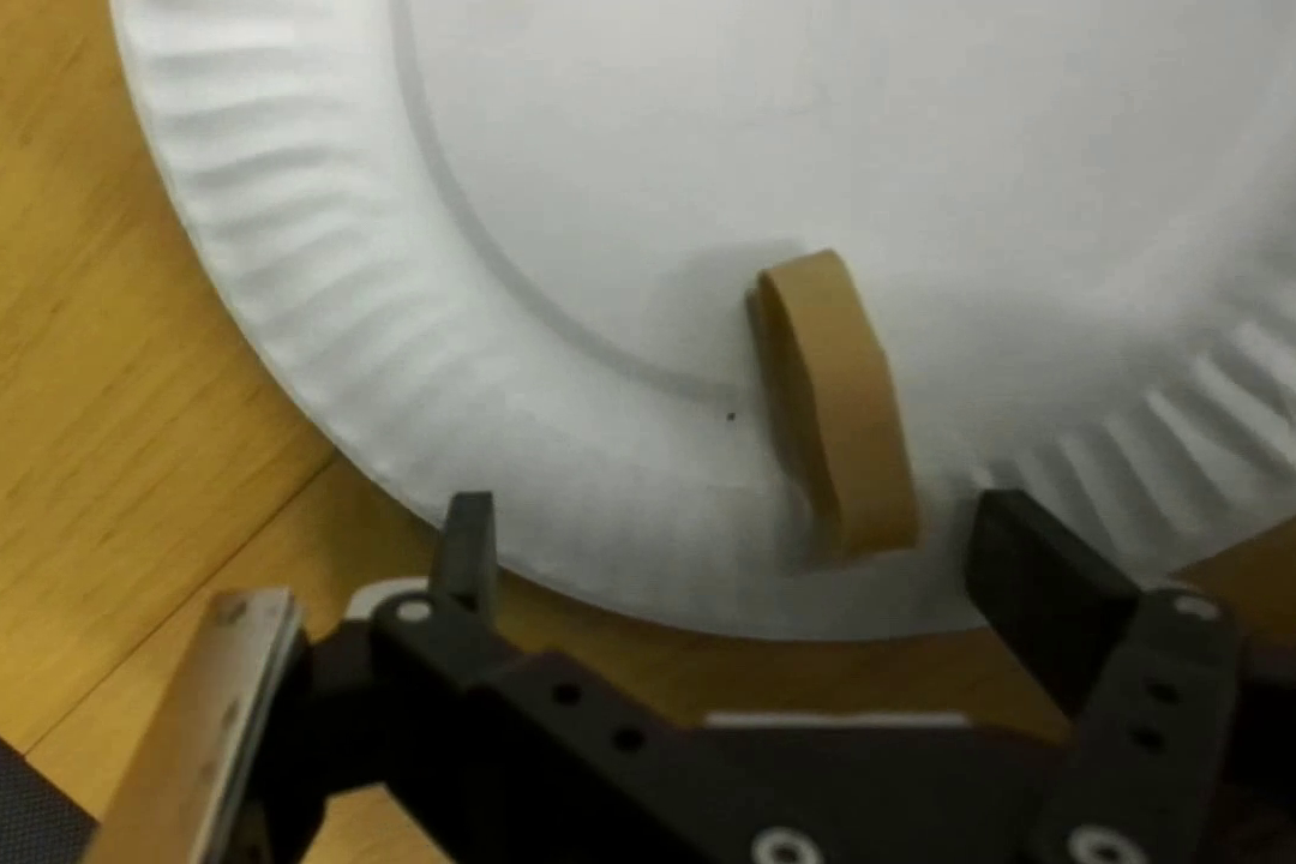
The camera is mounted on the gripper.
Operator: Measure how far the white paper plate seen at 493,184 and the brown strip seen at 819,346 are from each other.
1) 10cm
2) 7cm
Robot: 2) 7cm
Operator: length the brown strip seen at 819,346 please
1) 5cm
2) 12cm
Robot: 1) 5cm
